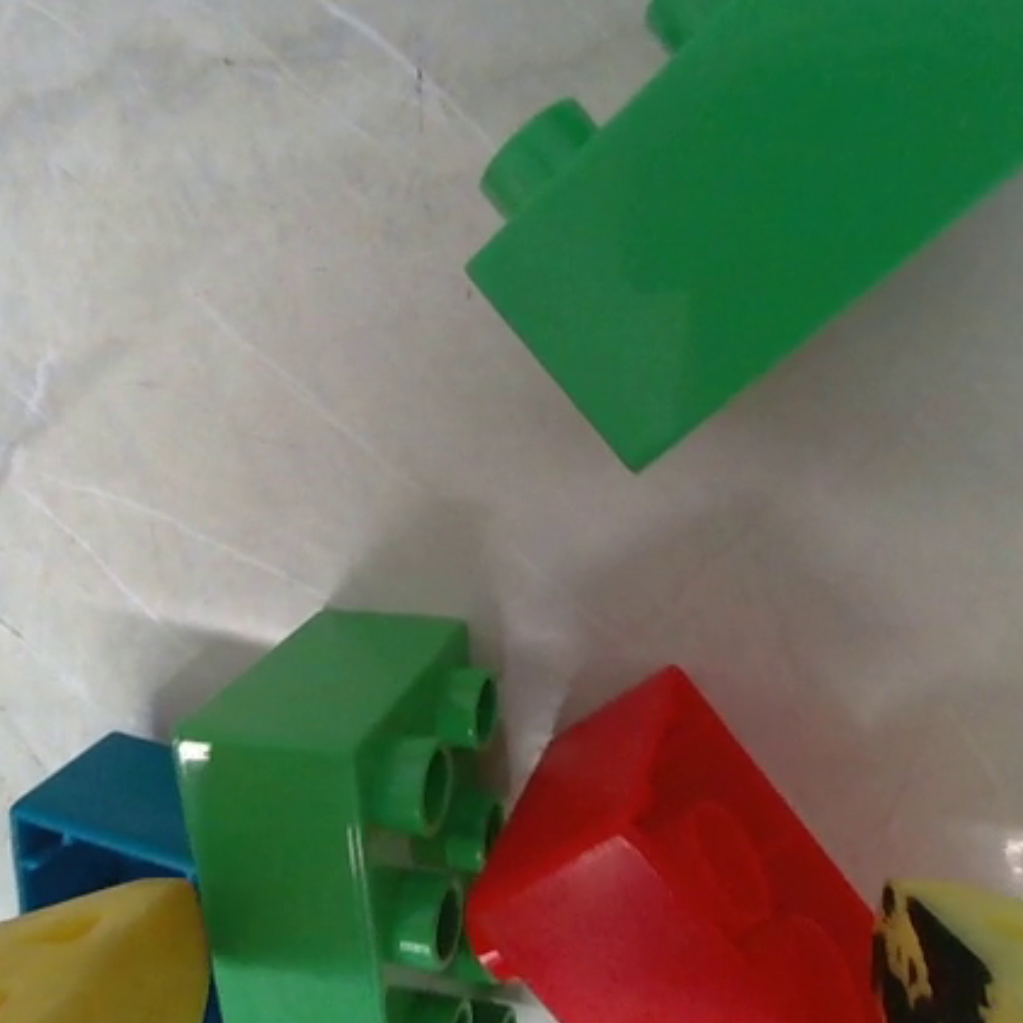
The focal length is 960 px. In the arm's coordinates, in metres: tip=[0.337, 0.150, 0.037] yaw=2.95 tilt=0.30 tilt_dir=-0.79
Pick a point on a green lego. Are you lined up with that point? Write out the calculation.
Green lego: at (820, 124)
Spot straight below the gripper: (537, 929)
Offset right in the picture ~ 0.021 m
Offset up in the picture ~ 0.069 m
Picture right, in the arm's axes = (cos(yaw), sin(yaw)) = (cos(2.95), sin(2.95)) = (-0.982, 0.190)
Picture up, in the arm's axes = (-sin(yaw), cos(yaw)) = (-0.190, -0.982)
Move = offset right * picture right + offset up * picture up = 0.021 * (-0.982, 0.190) + 0.069 * (-0.190, -0.982) = (-0.034, -0.064) m
Target = tip + move = (0.337, 0.150) + (-0.034, -0.064) = (0.303, 0.086) m
Distance to move = sqrt((-0.034)**2 + (-0.064)**2) = 0.072 m
Lined up (within 0.02 m)? 0.072 >= 0.02, so no
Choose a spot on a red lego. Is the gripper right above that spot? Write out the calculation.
Red lego: at (655, 893)
Spot straight below the gripper: (537, 929)
Offset right in the picture ~ 0.012 m
Offset up in the picture ~ 0.012 m
Picture right, in the arm's axes = (cos(yaw), sin(yaw)) = (cos(2.95), sin(2.95)) = (-0.982, 0.190)
Picture up, in the arm's axes = (-sin(yaw), cos(yaw)) = (-0.190, -0.982)
Move = offset right * picture right + offset up * picture up = 0.012 * (-0.982, 0.190) + 0.012 * (-0.190, -0.982) = (-0.014, -0.010) m
Target = tip + move = (0.337, 0.150) + (-0.014, -0.010) = (0.323, 0.140) m
Distance to move = sqrt((-0.014)**2 + (-0.010)**2) = 0.017 m
Lined up (within 0.02 m)? 0.017 < 0.02, so yes
